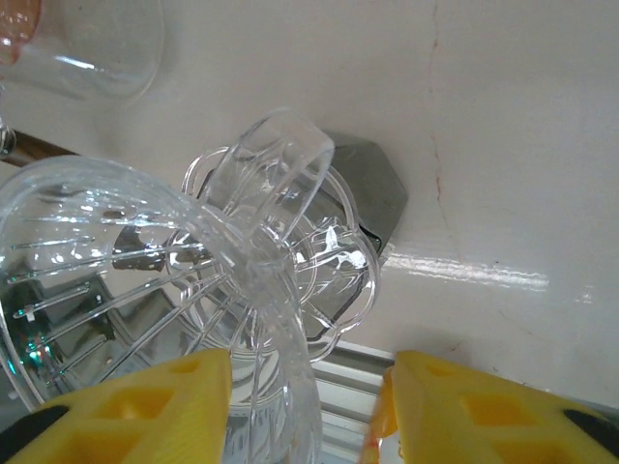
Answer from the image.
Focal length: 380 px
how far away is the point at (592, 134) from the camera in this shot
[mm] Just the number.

184

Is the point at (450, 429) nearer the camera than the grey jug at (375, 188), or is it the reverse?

point at (450, 429)

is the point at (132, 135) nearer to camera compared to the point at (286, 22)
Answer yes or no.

no

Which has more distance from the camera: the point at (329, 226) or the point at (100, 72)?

point at (100, 72)

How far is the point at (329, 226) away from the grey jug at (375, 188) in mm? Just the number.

107

